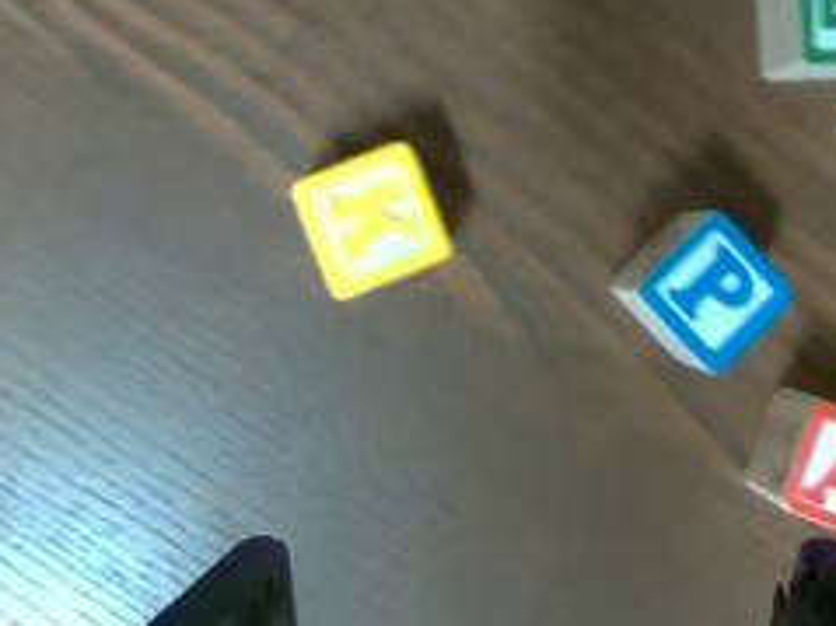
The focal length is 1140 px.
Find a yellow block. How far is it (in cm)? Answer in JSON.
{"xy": [369, 215], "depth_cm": 27.1}
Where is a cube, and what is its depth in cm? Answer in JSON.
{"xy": [704, 292], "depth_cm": 28.5}
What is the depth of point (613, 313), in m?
0.311
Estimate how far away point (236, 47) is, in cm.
29.7
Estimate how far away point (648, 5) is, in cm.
31.5
